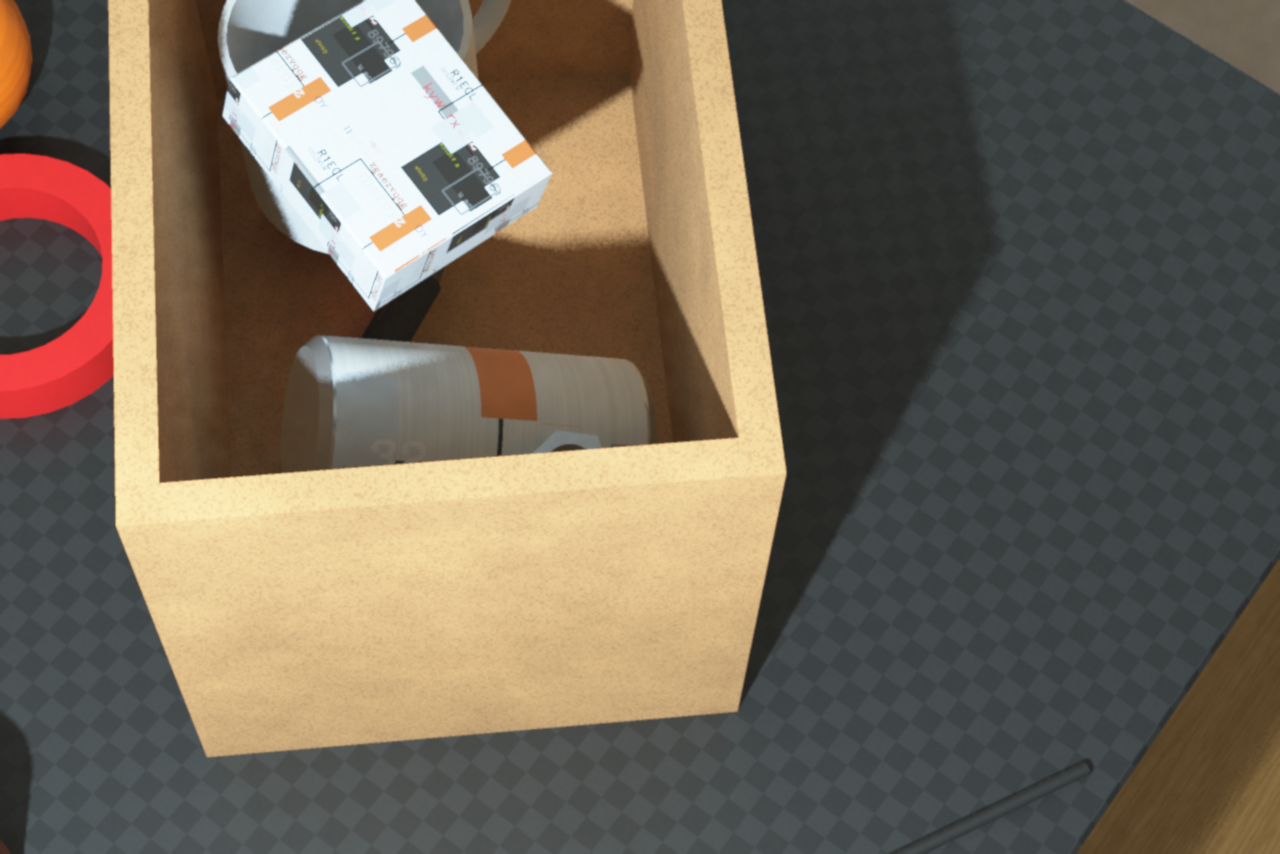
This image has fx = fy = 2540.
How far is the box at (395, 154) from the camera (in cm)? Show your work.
Actual size ≈ 9.1 cm
Edges: (304, 36), (468, 249)
Apparent size = √((468 - 304)² + (249 - 36)²) = 269 px
Depth = focal length × actual size / apparent size = 2540 × 9.1 / 269 = 85.9 cm
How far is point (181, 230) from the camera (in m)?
0.879
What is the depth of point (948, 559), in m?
0.992
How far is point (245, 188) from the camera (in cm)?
105.0
